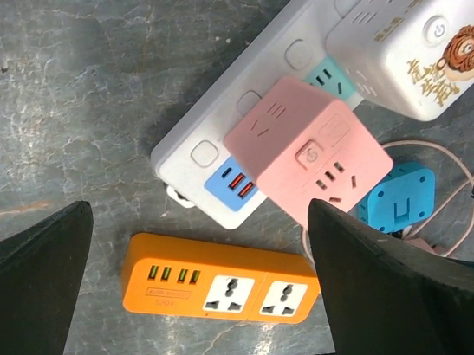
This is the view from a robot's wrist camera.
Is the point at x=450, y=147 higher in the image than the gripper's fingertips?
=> Yes.
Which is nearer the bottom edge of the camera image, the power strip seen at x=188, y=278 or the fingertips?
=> The power strip seen at x=188, y=278 is closer to the bottom edge than the fingertips.
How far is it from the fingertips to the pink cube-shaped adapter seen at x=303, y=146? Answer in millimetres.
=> Distance is 67 millimetres.
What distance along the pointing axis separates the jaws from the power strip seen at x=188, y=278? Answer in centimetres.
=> 2.7 centimetres in the pointing direction.
